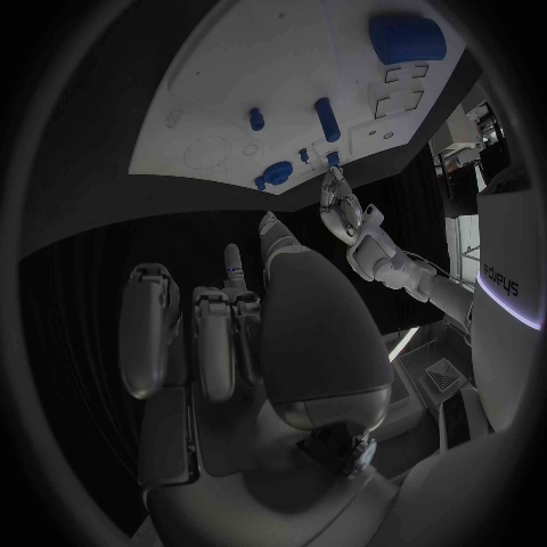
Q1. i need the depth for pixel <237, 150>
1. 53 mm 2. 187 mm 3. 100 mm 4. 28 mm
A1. 2

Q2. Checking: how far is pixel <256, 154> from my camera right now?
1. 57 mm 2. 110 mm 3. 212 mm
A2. 3

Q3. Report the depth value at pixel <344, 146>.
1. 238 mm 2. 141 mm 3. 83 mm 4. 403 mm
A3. 1

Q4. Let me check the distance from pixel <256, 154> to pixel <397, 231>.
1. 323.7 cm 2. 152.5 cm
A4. 2

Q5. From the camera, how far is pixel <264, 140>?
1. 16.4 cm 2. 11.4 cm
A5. 1

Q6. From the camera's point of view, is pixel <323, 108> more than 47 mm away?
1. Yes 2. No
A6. 1

